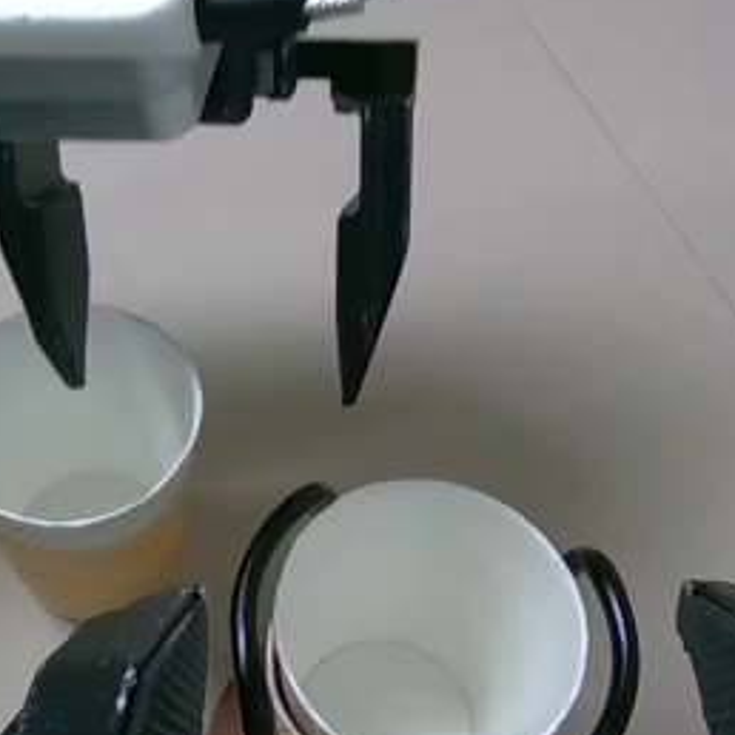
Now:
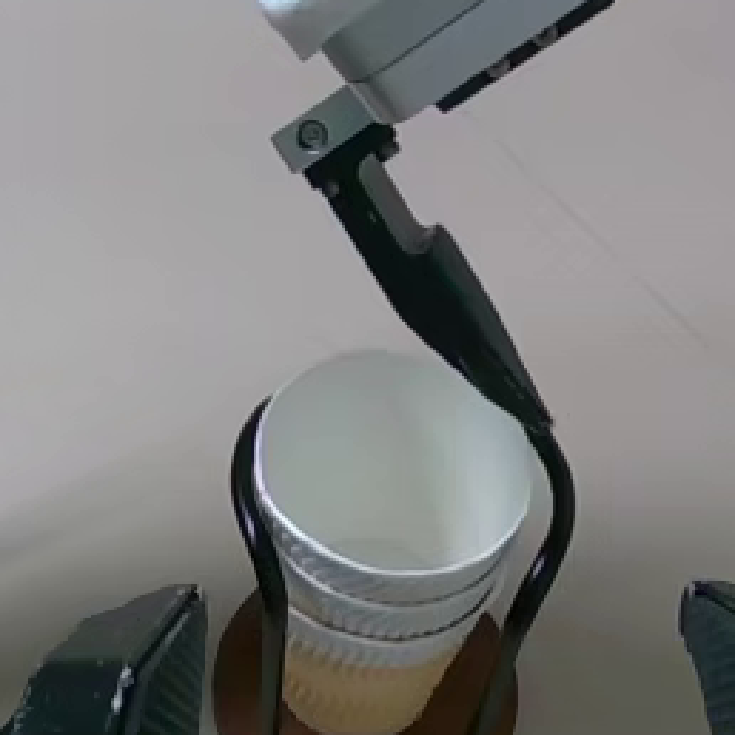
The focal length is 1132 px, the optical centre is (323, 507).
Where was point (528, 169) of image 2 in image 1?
[647, 160]
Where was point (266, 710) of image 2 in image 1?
out of view
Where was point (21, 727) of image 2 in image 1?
on the gripper
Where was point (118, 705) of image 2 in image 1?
on the gripper
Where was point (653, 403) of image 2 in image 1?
out of view
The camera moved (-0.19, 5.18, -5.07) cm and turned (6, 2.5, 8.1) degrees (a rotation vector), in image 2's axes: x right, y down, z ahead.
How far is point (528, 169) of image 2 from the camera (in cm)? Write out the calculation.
Same point in image 1: (647, 160)
Lens distortion: small
Corrected for the turn = (647, 160) rotated by (-6, -2.5, -8.1) degrees = (544, 252)
Parallax in y = 252 − 169 = 83 px
Pixels from centre = 252 − 507 = -255 px
Depth = (focal length × move down − pixels from centre × move ahead) / parallax = (1132 × 5.18 − (-255) × (-5.07)) / 83 = (5863.76 − 1292.85) / 83 = 4570.91 / 83 = 55.1 cm
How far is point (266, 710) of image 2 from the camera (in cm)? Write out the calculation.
Same point in image 1: out of view, so can't triangulate
Depth ≈ 33.5 cm
